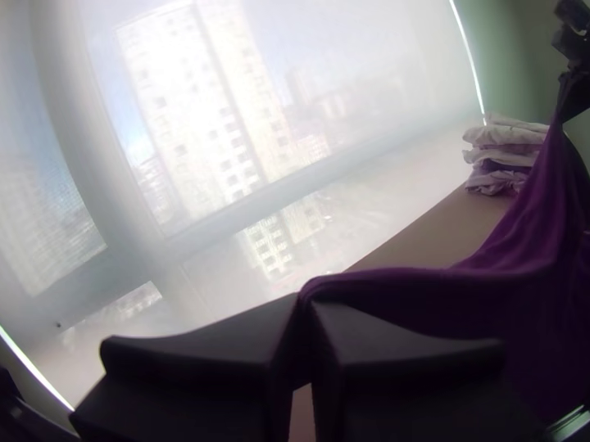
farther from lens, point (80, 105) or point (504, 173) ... Point (504, 173)
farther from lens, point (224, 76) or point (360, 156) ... Point (360, 156)
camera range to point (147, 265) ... 57.3 centimetres
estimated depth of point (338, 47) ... 65.1 centimetres
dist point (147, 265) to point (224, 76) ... 45.7 centimetres
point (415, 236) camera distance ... 65.1 centimetres
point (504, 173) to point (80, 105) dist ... 104.6 centimetres
